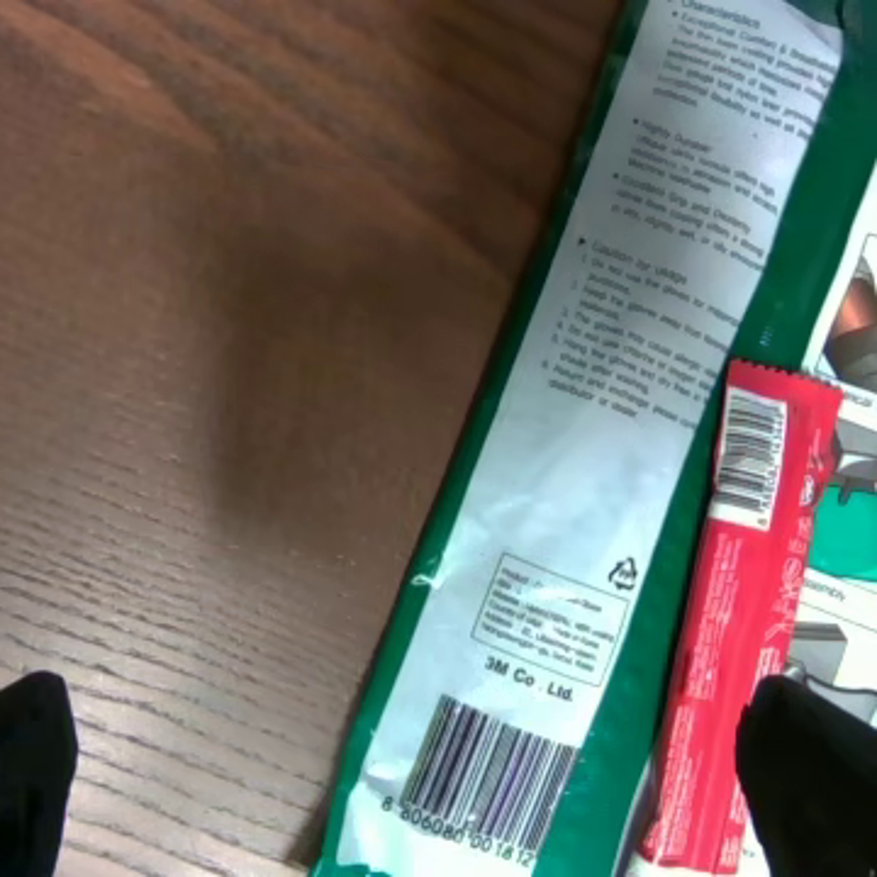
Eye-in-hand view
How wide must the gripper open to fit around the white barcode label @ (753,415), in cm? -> Probably around 1.5 centimetres.
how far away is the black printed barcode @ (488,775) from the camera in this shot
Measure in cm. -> 19.1 centimetres or so.
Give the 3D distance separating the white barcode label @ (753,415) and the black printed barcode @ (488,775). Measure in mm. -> Around 109 millimetres.
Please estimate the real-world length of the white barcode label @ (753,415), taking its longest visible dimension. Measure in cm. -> Roughly 3.2 centimetres.
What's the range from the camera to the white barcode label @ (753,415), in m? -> Somewhere near 0.195 metres.
